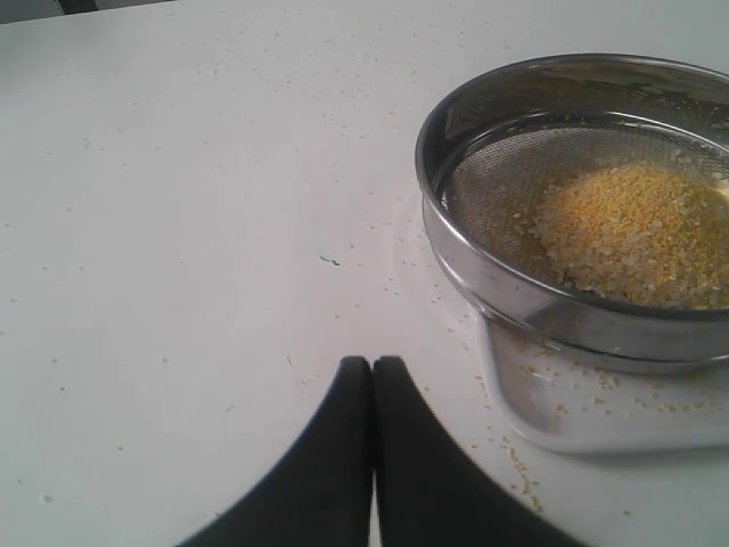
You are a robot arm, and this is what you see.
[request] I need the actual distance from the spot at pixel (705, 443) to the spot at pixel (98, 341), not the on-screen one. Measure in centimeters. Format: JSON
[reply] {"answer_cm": 28.9}
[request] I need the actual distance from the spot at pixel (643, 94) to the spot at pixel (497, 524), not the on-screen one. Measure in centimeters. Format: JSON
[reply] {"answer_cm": 34.5}
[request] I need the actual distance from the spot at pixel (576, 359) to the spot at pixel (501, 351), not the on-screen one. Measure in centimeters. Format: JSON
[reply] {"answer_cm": 3.3}
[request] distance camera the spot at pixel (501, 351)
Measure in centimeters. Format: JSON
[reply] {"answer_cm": 26.9}
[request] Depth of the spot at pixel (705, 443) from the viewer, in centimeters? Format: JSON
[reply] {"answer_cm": 22.5}
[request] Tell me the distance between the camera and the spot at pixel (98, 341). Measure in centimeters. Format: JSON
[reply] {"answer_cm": 30.1}
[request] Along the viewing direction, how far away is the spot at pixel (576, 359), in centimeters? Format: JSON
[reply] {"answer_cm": 25.5}
